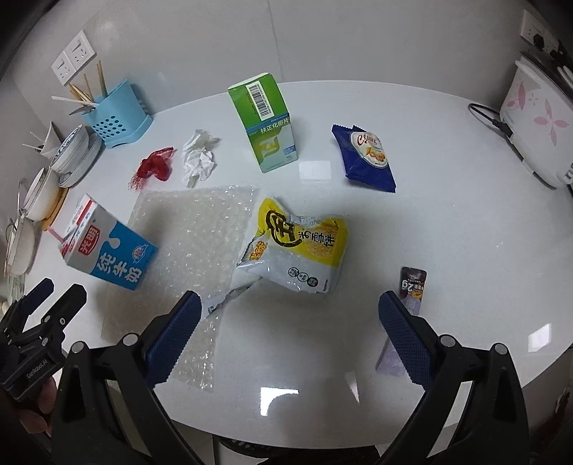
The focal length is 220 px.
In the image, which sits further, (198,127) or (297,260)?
(198,127)

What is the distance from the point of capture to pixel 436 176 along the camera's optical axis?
234 mm

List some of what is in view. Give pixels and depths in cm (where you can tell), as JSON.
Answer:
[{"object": "blue snack packet", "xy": [365, 157], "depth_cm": 20.8}, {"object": "green box", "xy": [266, 122], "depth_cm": 20.0}, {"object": "purple sachet", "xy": [411, 286], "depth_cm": 18.1}, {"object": "yellow snack bag", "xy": [298, 248], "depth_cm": 20.6}, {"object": "crumpled tissue", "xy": [198, 157], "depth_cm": 27.4}, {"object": "red net", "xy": [154, 168]}]

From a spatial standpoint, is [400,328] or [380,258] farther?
[380,258]

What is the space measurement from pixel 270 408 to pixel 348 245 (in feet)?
0.58

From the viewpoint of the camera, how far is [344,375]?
0.531 ft

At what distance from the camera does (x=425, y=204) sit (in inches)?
8.69

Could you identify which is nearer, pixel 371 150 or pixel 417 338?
pixel 417 338

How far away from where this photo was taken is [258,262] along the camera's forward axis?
0.20 meters

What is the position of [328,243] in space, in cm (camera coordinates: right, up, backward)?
(3.3, -0.9, -19.8)

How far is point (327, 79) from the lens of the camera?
0.35 m

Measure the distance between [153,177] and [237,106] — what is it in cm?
20.6

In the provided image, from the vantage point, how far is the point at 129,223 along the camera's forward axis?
0.872 ft

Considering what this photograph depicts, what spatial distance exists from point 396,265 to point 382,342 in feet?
0.25

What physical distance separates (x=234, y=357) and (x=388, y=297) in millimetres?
155

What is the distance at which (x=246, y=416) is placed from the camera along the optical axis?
15.2 centimetres

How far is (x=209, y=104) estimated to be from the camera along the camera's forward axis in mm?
368

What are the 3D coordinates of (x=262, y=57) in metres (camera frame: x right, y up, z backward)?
(-0.054, 0.323, -0.309)
